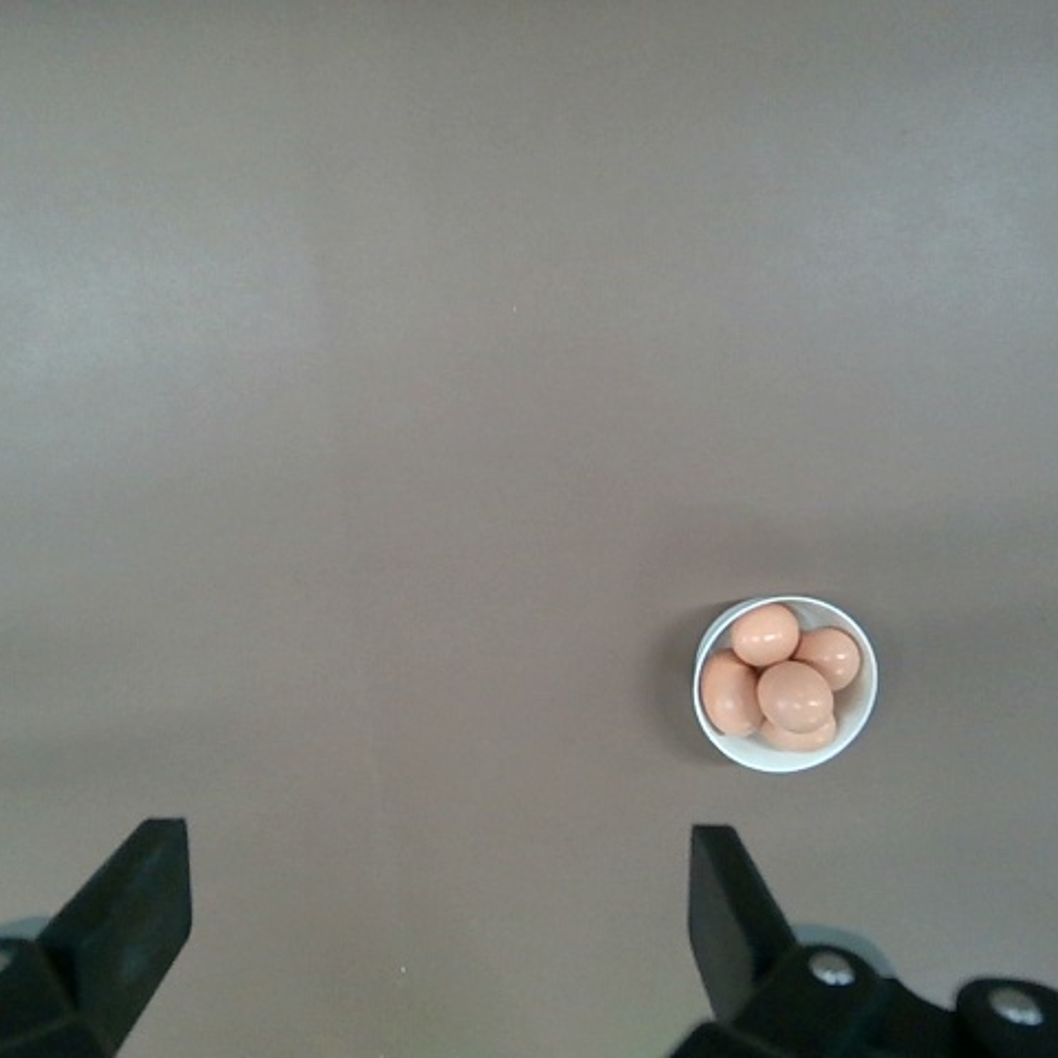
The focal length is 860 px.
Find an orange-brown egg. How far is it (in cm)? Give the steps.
Location: (726, 682)
Edges: (721, 650), (735, 735)
Apparent span = sqrt((735 - 721)**2 + (735 - 650)**2) = 86 px
Physical span ~ 5.4 cm
Distance from the camera = focal length * physical span / apparent span = 860 * 5.4 / 86 = 54.0 cm
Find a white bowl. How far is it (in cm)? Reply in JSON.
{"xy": [750, 750], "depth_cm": 55.4}
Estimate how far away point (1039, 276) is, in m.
0.54
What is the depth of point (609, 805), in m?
0.60
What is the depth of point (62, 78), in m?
0.52
